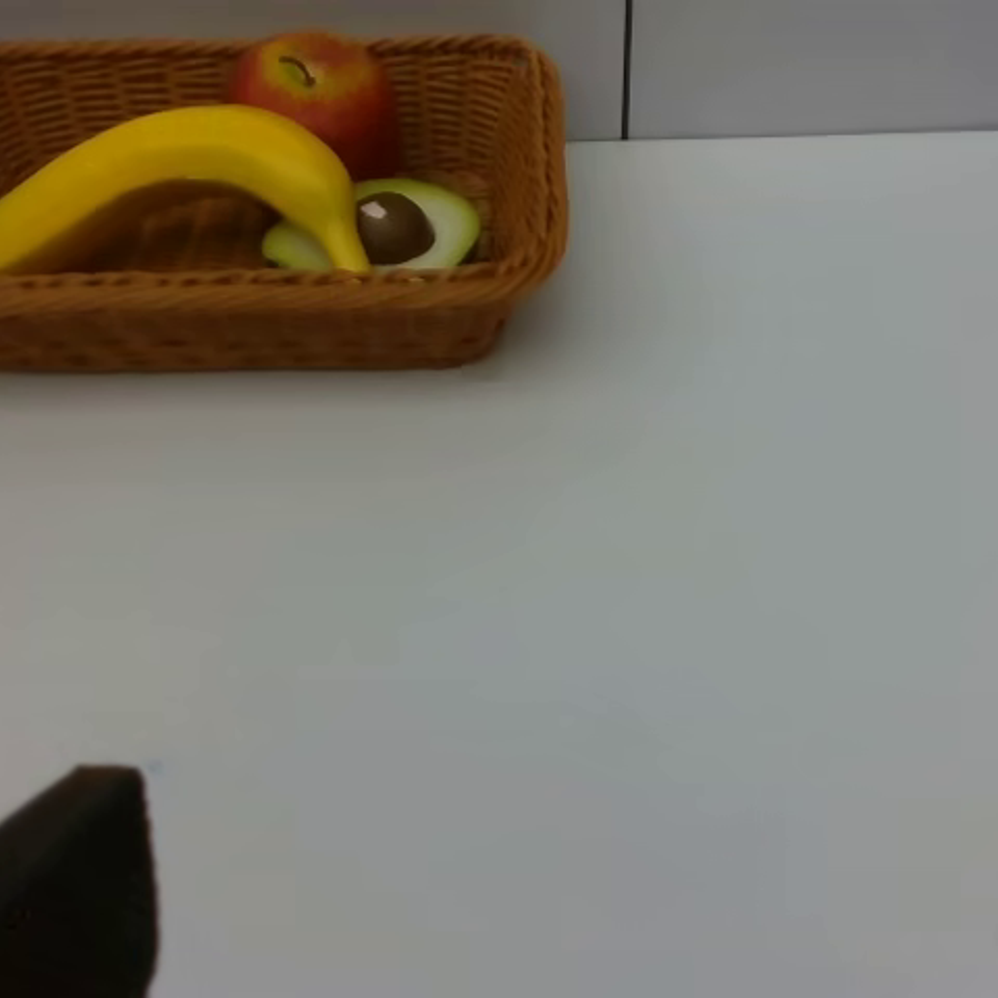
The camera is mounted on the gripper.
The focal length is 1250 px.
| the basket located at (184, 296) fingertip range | 36.9 cm |
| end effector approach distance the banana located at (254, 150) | 40.7 cm |
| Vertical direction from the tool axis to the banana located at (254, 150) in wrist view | Up |
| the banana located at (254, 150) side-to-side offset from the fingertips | Left by 12.1 cm |
